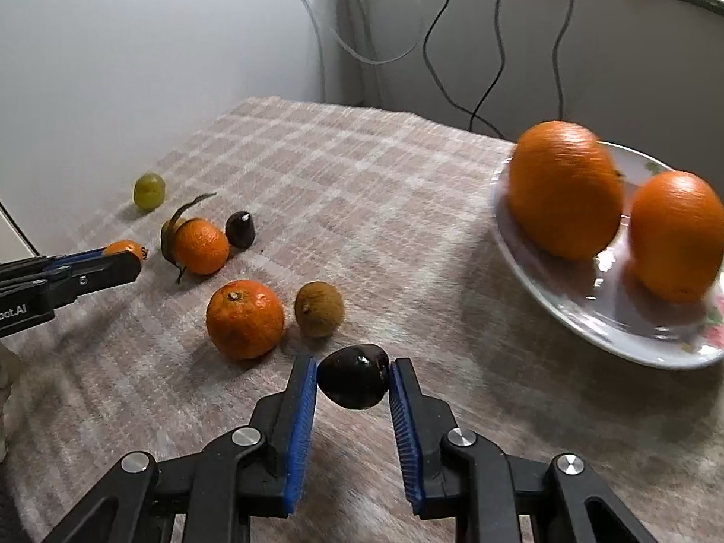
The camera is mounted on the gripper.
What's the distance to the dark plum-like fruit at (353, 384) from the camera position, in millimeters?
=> It's roughly 118 mm from the lens.
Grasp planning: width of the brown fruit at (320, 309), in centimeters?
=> Around 2.4 cm across.
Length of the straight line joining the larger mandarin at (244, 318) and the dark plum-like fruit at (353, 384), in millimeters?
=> 69 mm or so.
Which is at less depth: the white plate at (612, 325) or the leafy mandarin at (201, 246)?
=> It looks like the white plate is nearer.
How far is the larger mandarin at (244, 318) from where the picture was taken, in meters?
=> Depth: 0.163 m.
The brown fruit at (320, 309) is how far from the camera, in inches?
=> It's roughly 6.7 in from the lens.
